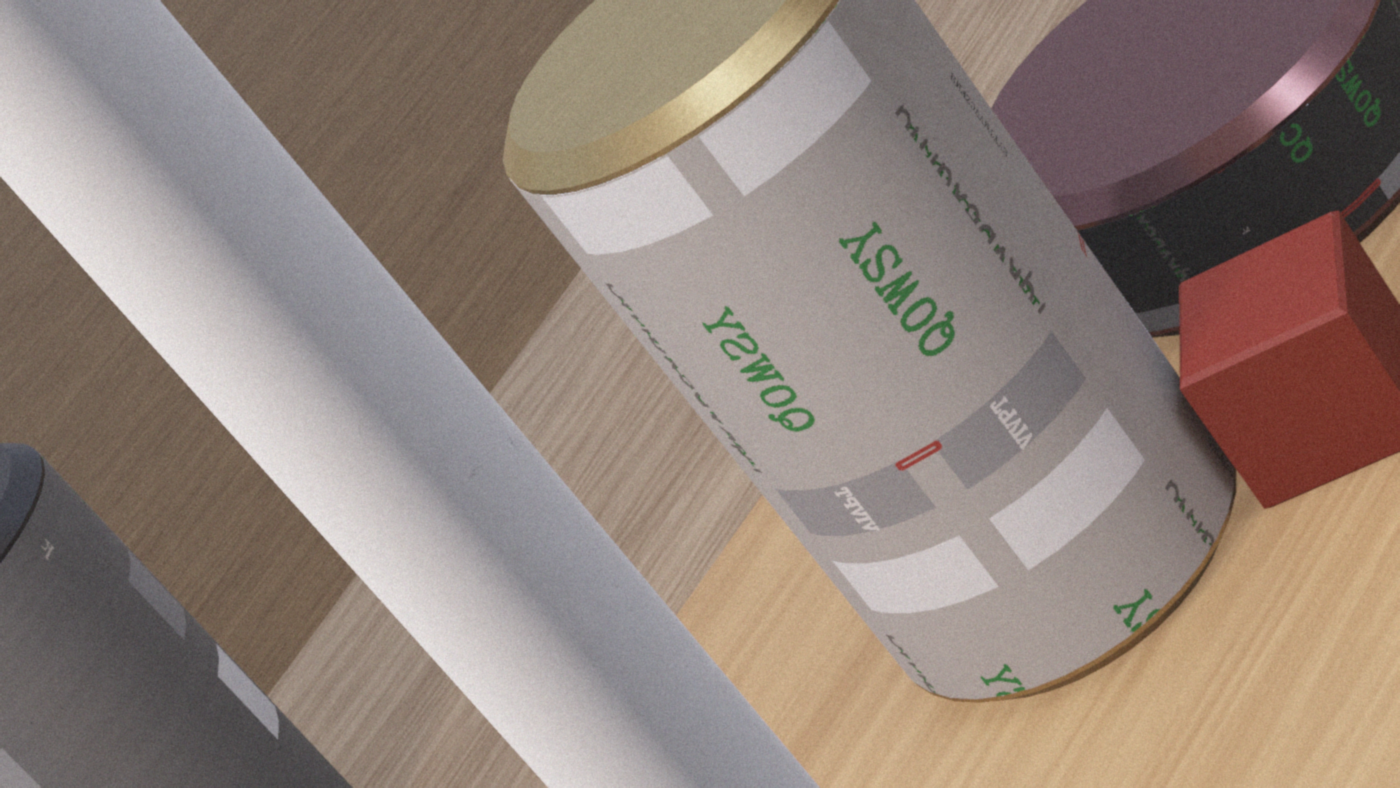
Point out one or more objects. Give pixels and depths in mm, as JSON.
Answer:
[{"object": "can", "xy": [1209, 129], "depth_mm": 538}]

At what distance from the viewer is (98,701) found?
584mm

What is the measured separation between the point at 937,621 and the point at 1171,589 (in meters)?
0.037

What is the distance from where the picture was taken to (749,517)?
0.607 m

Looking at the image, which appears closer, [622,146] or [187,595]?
[622,146]

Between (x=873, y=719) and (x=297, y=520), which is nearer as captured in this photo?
(x=873, y=719)

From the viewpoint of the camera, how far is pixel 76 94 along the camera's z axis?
0.690 feet

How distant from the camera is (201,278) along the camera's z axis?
0.217 m

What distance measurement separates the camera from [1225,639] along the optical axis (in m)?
0.489

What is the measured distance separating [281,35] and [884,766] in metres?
2.911

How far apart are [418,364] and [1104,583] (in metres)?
0.279

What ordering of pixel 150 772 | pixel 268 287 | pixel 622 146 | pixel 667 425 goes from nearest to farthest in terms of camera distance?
pixel 268 287, pixel 622 146, pixel 150 772, pixel 667 425

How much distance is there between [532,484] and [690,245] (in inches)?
8.97

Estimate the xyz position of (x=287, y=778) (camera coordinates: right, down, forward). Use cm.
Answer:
(-8.1, 7.6, 61.5)

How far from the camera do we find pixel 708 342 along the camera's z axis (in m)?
0.471

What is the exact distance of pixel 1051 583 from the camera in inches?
19.25

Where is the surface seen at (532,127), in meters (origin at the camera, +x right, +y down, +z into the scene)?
(-0.025, -0.040, 0.475)

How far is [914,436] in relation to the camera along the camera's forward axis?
47.5 cm
